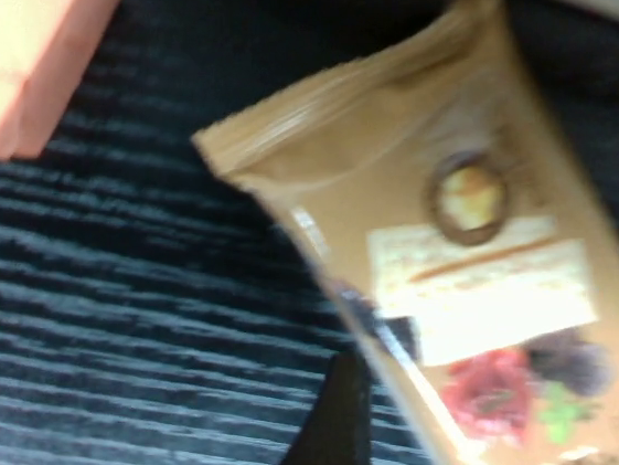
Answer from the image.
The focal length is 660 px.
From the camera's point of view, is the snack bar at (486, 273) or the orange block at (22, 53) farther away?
snack bar
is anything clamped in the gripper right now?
no, nothing held
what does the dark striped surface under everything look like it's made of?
It looks like dark wood or a wood-grain laminate.
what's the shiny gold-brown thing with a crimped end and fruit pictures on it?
a wrapped snack, likely a bar
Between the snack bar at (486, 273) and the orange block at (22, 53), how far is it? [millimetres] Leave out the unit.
83
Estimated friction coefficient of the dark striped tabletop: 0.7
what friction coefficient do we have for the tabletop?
The tabletop's estimated friction coefficient is 0.7.
